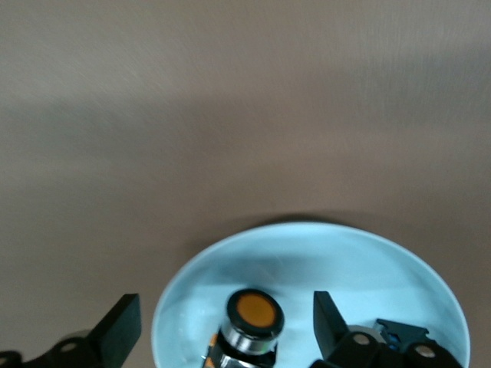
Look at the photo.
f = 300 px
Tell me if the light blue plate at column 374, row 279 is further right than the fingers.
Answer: Yep
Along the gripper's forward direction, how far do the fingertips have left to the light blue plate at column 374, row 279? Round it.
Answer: Approx. 0.01 m
